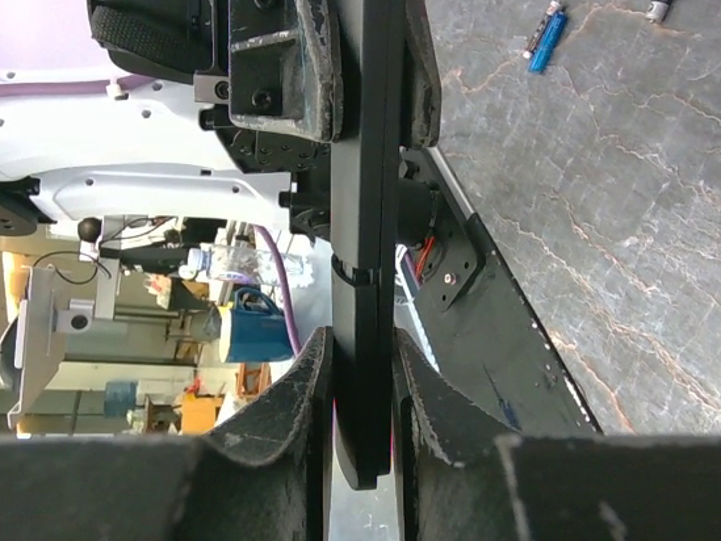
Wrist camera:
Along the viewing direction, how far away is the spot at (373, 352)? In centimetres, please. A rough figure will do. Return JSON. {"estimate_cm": 12}
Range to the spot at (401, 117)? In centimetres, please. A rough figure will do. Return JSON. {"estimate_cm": 11}
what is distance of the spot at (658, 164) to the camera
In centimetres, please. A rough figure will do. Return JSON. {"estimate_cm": 29}
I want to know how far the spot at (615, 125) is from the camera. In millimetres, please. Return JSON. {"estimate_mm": 316}
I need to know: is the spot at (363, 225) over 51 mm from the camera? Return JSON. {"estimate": true}
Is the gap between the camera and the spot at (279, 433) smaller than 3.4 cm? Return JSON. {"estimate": false}
